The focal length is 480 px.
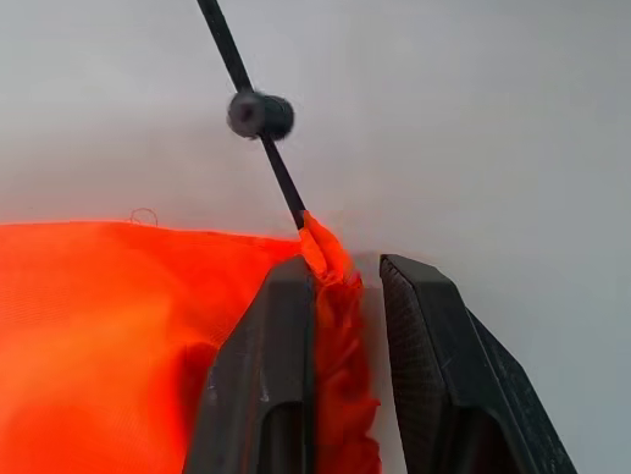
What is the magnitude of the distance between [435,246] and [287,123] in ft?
0.13

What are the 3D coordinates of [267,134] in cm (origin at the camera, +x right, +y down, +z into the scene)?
(-0.9, -2.0, 9.5)

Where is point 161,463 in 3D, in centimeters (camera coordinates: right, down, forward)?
(-2.4, 3.6, 7.5)

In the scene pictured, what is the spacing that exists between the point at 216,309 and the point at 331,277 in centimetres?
2.3

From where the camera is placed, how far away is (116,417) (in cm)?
7.9

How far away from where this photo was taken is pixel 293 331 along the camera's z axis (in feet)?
0.23

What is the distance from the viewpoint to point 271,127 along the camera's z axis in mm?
92

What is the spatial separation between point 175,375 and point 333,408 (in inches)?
1.08

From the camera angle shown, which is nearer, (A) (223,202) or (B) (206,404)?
(B) (206,404)

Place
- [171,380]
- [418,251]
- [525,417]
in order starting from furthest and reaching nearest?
[418,251], [171,380], [525,417]

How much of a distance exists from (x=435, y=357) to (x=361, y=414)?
2.5 centimetres

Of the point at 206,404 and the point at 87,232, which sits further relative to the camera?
the point at 87,232

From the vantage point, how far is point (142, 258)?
93 millimetres

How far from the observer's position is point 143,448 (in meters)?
0.08

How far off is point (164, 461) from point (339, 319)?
0.04 meters

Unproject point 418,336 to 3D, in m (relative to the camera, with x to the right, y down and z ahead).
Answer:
(0.015, 0.015, 0.073)

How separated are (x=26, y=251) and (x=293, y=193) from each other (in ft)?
0.18

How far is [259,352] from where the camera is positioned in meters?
0.07

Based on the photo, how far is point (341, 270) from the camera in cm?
8.7

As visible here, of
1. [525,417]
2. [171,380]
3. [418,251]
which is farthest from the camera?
[418,251]

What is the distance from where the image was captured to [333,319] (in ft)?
0.27

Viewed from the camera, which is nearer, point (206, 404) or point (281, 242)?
point (206, 404)

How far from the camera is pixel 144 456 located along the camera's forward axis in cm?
7.6
